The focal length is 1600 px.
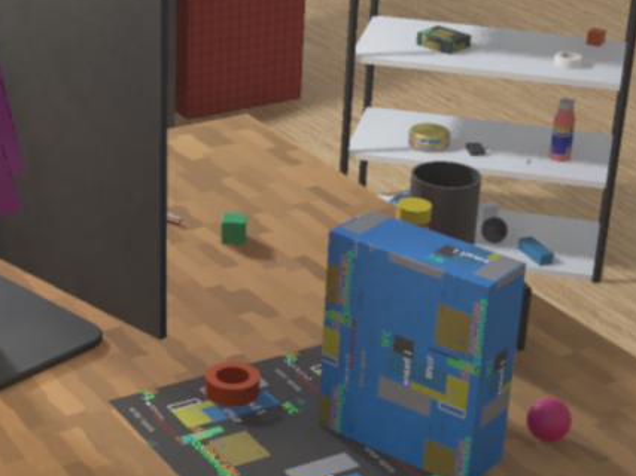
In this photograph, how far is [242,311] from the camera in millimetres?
1636

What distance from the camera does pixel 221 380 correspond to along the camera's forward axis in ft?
4.907

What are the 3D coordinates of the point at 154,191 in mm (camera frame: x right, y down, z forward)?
(-135, -39, 1316)

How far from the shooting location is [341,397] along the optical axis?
1417 millimetres

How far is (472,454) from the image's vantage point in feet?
4.441

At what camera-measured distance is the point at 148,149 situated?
1.306m

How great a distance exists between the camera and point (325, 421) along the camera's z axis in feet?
4.721

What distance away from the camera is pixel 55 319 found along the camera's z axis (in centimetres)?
158.1

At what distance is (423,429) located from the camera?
4.499ft

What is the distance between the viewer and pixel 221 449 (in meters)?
1.400
